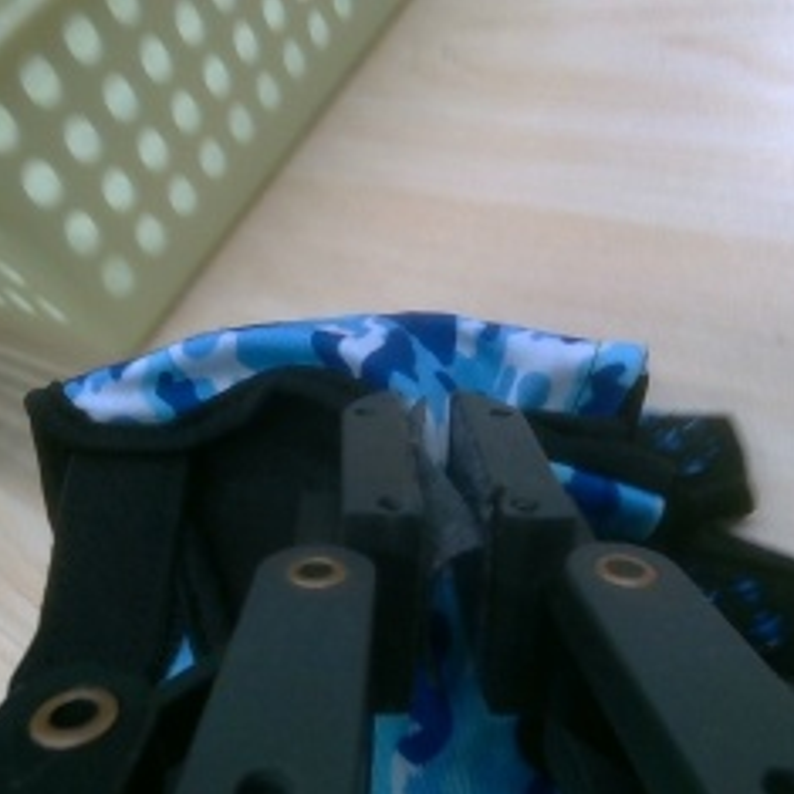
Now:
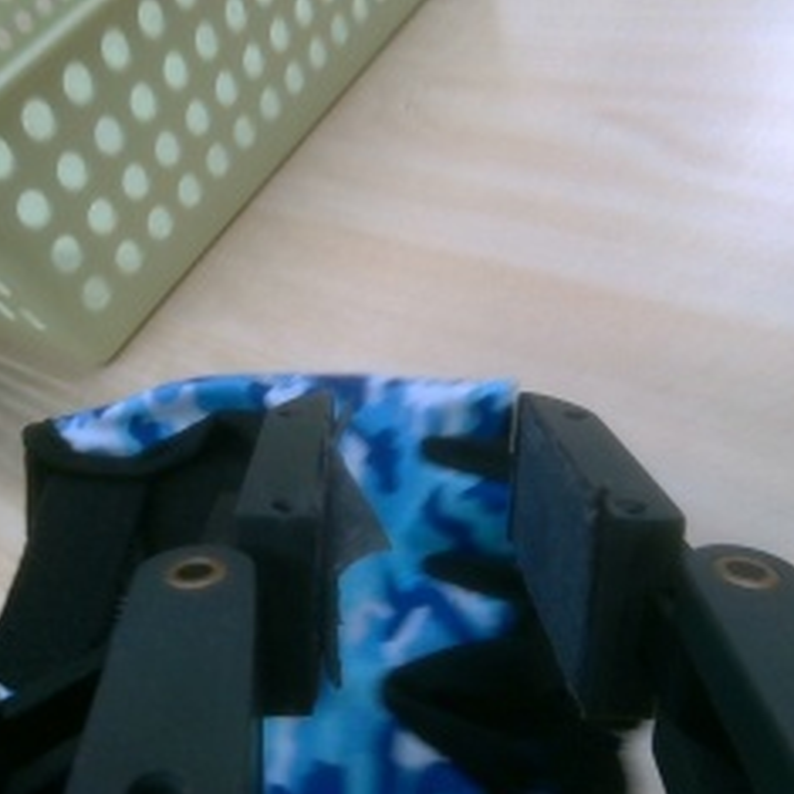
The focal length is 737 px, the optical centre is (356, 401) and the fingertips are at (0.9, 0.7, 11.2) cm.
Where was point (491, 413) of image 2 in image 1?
[613, 386]
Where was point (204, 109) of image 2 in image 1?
[223, 66]
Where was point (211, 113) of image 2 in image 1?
[231, 70]
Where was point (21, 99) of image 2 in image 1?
[19, 57]
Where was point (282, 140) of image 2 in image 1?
[309, 99]
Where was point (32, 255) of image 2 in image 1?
[43, 236]
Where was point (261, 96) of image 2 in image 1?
[285, 50]
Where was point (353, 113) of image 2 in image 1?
[384, 65]
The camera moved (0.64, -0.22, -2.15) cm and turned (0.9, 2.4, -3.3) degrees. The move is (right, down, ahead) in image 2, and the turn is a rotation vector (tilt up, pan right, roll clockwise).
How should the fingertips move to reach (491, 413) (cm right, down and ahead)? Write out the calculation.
Same point in image 1: (613, 386)
Lens distortion: small
Without the rotation = (613, 386) rotated by (-0.9, -2.4, 3.3) degrees = (579, 411)
Parallax in x = 579 - 491 = 88 px
Pixels from centre = 579 - 356 = 223 px
Depth = (focal length · move right - pixels from centre · move ahead) / parallax = (737 · 0.64 - 223 · (-2.15)) / 88 = (471.68 - (-479.45)) / 88 = 951.13 / 88 = 10.8 cm
Right of the camera = (x - centre x) · depth / focal length = (491 - 356) · 10.8 / 737 = 2.0 cm
Down from the camera = (y - centre y) · depth / focal length = (413 - 401) · 10.8 / 737 = 0.2 cm
Offset = (right, down, depth) - fingertips = (2.0, 0.2, 10.8) - (0.9, 0.7, 11.2) = (1.1, -0.5, -0.4) cm
If I closed now, would that point be between the fingertips? yes
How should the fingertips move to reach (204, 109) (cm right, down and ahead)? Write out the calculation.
Same point in image 1: (223, 66)
Lens distortion: small
Without the rotation = (223, 66) rotated by (-0.9, -2.4, 3.3) degrees = (211, 69)
Parallax in y = 69 - 109 = -40 px
Pixels from centre = 69 - 401 = -332 px
Depth = (focal length · move down - pixels from centre · move ahead) / parallax = (737 · (-0.22) - (-332) · (-2.15)) / (-40) = (-162.14 - 713.8) / (-40) = -875.94 / (-40) = 21.9 cm
Right of the camera = (x - centre x) · depth / focal length = (204 - 356) · 21.9 / 737 = -4.5 cm
Down from the camera = (y - centre y) · depth / focal length = (109 - 401) · 21.9 / 737 = -8.7 cm
Offset = (right, down, depth) - fingertips = (-4.5, -8.7, 21.9) - (0.9, 0.7, 11.2) = (-5.4, -9.4, 10.7) cm
If I closed now, would that point be between the fingertips? no
